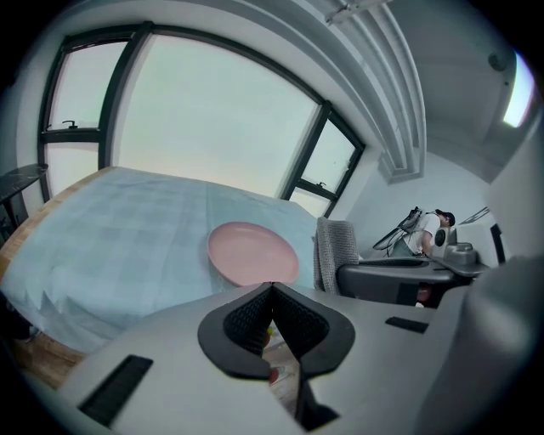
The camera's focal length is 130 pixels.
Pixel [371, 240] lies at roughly 1.89 m from the camera.
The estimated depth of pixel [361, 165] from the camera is 1.48 m.
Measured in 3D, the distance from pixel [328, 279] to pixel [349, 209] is 1.77 m.
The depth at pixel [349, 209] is 1.57 m.
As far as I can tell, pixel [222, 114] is 0.77 m from the camera.
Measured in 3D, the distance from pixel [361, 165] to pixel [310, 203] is 0.91 m.
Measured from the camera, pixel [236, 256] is 0.32 m away.
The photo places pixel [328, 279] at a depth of 0.12 m.
